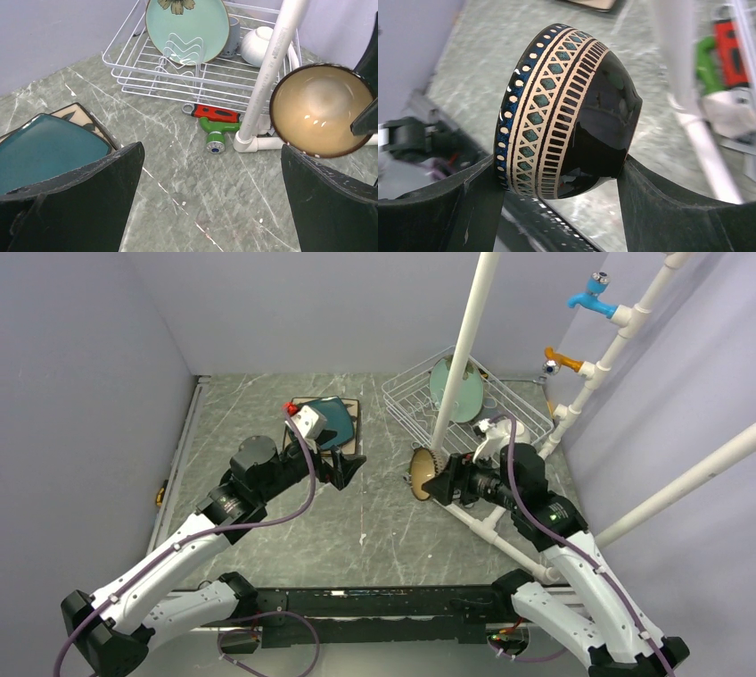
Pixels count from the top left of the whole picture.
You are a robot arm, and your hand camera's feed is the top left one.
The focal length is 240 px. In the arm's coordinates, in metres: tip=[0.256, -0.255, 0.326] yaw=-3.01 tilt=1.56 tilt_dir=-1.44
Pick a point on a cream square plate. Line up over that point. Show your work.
Cream square plate: pixel (84, 116)
Where the gripper would land: (194, 248)
Offset right in the image ≈ -0.244 m
Offset up in the image ≈ 0.225 m
Image right, in the arm's axes = (cos(yaw), sin(yaw)) = (cos(-3.01), sin(-3.01)) = (-0.991, -0.131)
Image up, in the arm's axes = (-sin(yaw), cos(yaw)) = (0.131, -0.991)
Move = offset right · image right + offset up · image up = -0.244 · (-0.991, -0.131) + 0.225 · (0.131, -0.991) = (0.271, -0.191) m
New position = tip + move = (0.256, -0.255) + (0.271, -0.191) = (0.527, -0.446) m
Distance to move = √(0.271² + (-0.191)²) = 0.332 m
Lined up before moving (within 0.02 m)? 0.332 ≥ 0.02, so no
